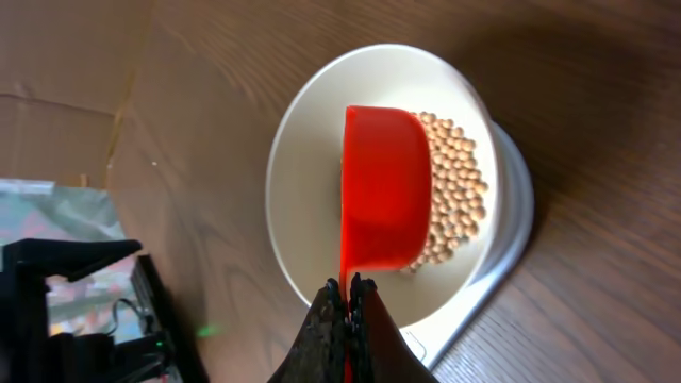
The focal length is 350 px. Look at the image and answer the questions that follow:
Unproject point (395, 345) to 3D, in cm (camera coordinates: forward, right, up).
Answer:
(6.4, 1.1, -2.9)

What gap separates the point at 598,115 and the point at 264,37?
38.0cm

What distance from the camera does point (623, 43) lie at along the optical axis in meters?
0.204

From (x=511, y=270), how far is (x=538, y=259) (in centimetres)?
2.0

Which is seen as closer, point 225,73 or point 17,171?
point 225,73

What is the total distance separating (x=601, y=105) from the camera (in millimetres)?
209

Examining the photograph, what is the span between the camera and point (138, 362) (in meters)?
0.500

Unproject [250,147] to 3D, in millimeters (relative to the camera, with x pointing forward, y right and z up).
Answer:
(454, -114, 55)

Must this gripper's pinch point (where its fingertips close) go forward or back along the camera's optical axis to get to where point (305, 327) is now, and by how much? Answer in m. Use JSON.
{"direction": "back", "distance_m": 0.018}

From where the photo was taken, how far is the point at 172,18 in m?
0.652

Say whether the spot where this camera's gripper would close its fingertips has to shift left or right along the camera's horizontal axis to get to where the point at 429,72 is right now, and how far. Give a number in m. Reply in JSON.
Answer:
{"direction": "right", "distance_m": 0.051}

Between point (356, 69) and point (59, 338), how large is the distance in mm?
312

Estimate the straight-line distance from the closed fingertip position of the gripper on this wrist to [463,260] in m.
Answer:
0.140

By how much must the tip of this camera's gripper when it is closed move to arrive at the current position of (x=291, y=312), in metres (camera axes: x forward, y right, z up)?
(0.290, -0.051, -0.102)

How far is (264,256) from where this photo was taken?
0.421 m

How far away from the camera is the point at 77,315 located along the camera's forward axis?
1.067 metres

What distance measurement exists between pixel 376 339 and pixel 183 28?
0.696 m

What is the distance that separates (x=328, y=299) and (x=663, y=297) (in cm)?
20.8

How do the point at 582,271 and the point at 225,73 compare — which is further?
the point at 225,73

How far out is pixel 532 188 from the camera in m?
0.230

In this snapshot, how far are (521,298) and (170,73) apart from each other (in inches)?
26.14

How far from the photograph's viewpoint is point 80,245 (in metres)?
0.276

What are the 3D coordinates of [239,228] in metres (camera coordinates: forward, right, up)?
(0.460, -0.129, -0.051)

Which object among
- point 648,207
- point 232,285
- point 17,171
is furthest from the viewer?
point 17,171

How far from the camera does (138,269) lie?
0.643 meters

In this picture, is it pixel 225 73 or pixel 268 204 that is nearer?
pixel 268 204

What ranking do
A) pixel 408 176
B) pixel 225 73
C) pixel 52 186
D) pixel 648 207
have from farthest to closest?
pixel 52 186, pixel 225 73, pixel 648 207, pixel 408 176
